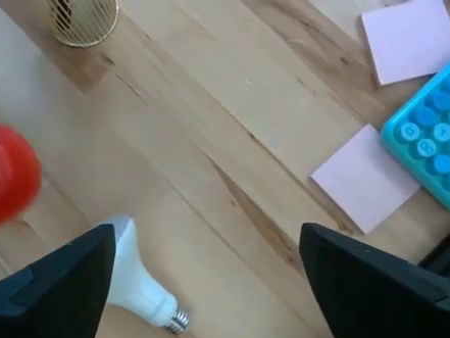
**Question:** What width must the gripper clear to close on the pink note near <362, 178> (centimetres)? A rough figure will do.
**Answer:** My estimate is 8 cm.

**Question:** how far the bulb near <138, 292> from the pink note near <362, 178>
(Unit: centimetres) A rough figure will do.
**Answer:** 23 cm

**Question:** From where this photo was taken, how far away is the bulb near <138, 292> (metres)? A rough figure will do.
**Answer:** Roughly 0.28 m from the viewpoint.

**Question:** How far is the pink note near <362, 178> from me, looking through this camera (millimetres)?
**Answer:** The pink note near <362, 178> sits about 314 mm away.

